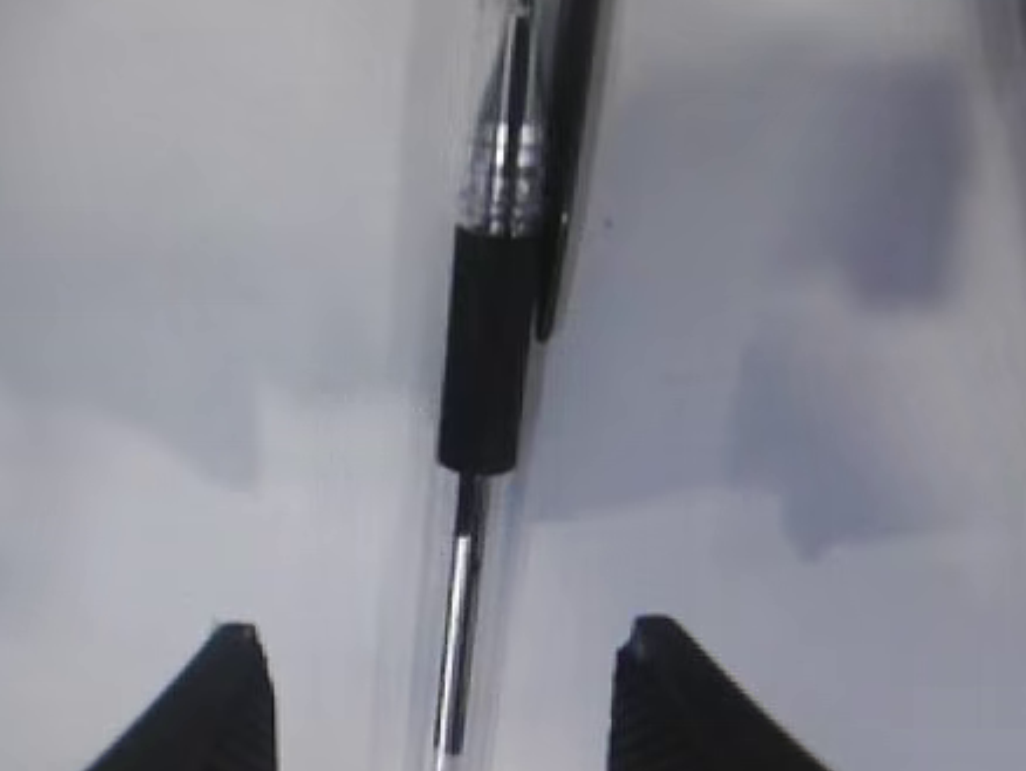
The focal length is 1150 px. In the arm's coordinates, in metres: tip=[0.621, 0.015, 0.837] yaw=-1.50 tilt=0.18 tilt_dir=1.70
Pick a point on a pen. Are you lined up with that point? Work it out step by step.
Pen: at (488, 340)
Spot straight below the gripper: (475, 498)
Error right in the picture ~ 0.002 m
Error up in the picture ~ 0.025 m
Picture right, in the arm's axes = (cos(yaw), sin(yaw)) = (cos(-1.50), sin(-1.50)) = (0.071, -0.997)
Picture up, in the arm's axes = (-sin(yaw), cos(yaw)) = (0.997, 0.071)
Move = error right * picture right + error up * picture up = 0.002 * (0.071, -0.997) + 0.025 * (0.997, 0.071) = (0.025, 0.000) m
New position = tip + move = (0.621, 0.015) + (0.025, 0.000) = (0.646, 0.015) m
Length of the move = sqrt(0.025**2 + 0.000**2) = 0.025 m
Lined up (within 0.02 m)? 0.025 >= 0.02, so no
